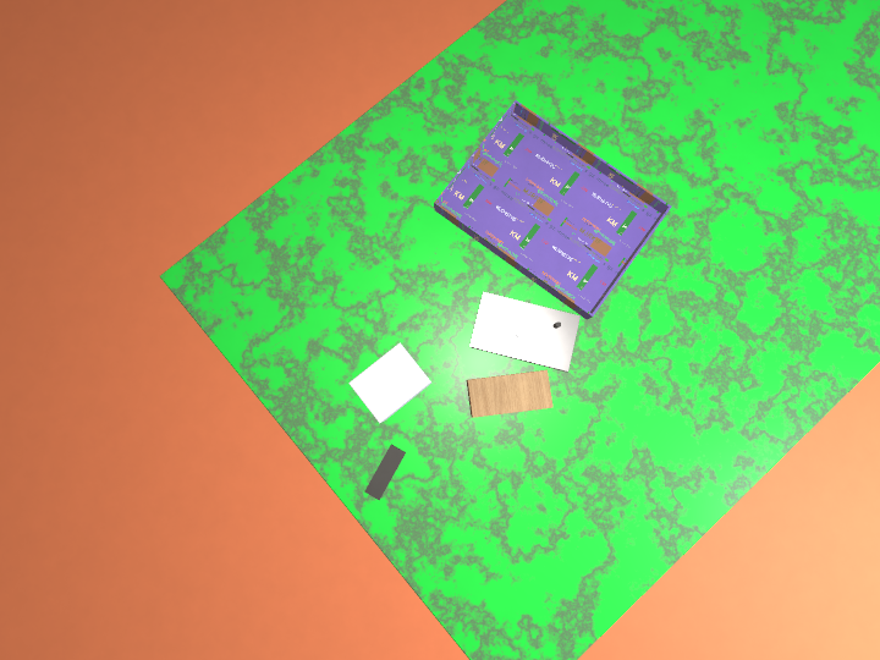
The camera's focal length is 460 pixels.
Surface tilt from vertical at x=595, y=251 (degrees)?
90°

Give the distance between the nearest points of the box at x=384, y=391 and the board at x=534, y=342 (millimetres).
93 millimetres

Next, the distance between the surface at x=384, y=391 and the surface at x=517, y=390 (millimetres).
230 millimetres

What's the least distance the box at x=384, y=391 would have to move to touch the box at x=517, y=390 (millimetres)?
62 millimetres

